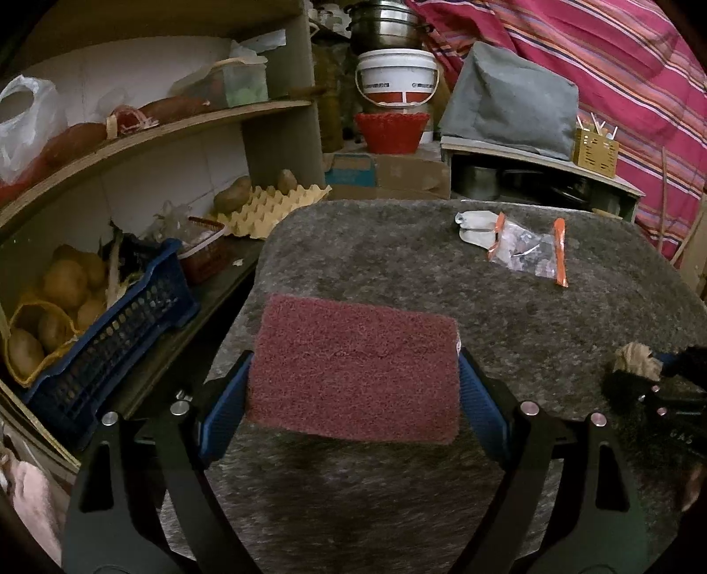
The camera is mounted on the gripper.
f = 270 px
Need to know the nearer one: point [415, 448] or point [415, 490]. Point [415, 490].
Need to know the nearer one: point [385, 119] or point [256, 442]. Point [256, 442].
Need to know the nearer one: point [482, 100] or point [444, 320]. Point [444, 320].
